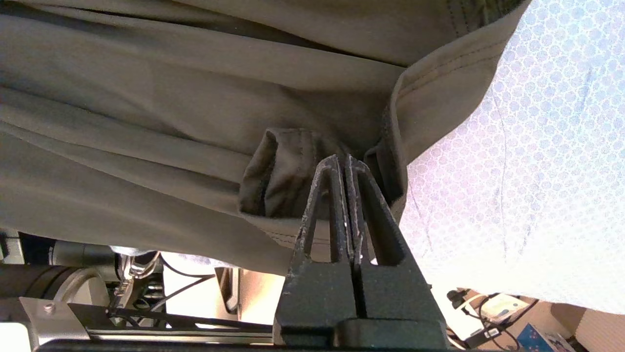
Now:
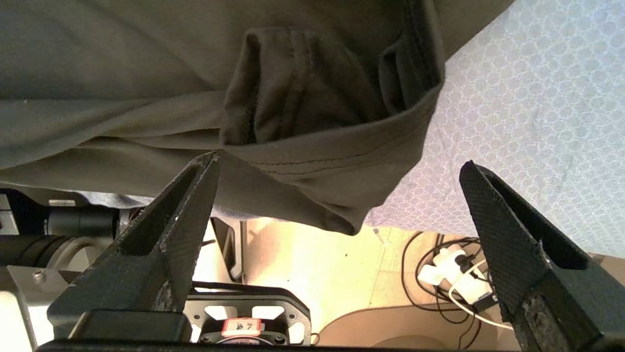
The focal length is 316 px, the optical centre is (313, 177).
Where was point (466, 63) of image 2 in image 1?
[437, 151]
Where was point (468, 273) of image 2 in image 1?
[460, 308]
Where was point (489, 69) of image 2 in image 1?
[456, 156]
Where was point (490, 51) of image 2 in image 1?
[456, 144]
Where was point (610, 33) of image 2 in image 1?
[551, 134]
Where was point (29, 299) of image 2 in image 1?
[39, 331]
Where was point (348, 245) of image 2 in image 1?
hidden
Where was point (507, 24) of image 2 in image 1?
[469, 124]
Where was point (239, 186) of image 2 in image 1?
[246, 248]
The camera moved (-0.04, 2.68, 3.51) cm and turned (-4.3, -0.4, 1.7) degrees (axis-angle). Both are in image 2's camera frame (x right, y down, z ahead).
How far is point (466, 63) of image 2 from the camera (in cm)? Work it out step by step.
In image 1: (437, 151)
Lens distortion: small
Without the rotation = (437, 151) rotated by (4.3, 0.4, -1.7) degrees = (440, 123)
Parallax in y = 123 − 63 = 60 px
Pixels from centre = 123 − 177 = -54 px
Depth = (focal length × move down − pixels from centre × move ahead) ÷ parallax = (316 × 2.68 − (-54) × 3.51) ÷ 60 = (846.88 − (-189.54)) ÷ 60 = 1036.42 ÷ 60 = 17.3 cm
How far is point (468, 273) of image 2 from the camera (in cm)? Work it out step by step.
In image 1: (460, 308)
Lens distortion: small
Without the rotation = (460, 308) rotated by (4.3, 0.4, -1.7) degrees = (462, 277)
Parallax in x = 462 − 468 = -6 px, too small to triangulate
Depth ≈ 88.9 cm
